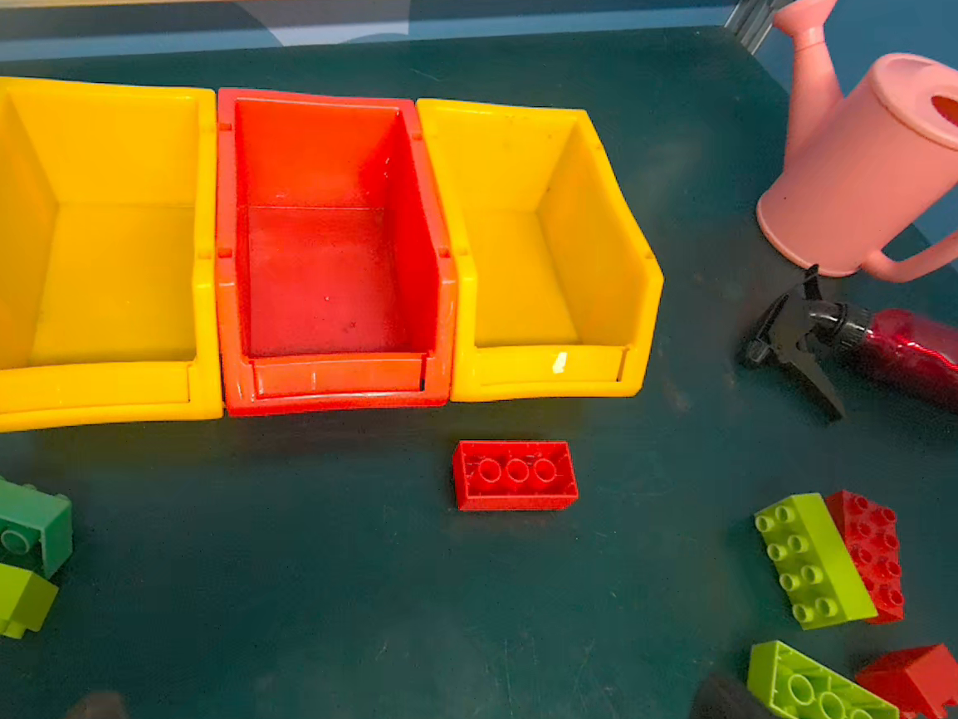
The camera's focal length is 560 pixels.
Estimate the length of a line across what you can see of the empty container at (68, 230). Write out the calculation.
True size ≈ 18.9 cm
Edge pixels: (65, 82), (73, 425)
Size in the image = √((73 - 65)² + (425 - 82)²) = 343 px
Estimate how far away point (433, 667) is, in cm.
26.9
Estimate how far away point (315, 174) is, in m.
0.376
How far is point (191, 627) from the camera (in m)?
0.260
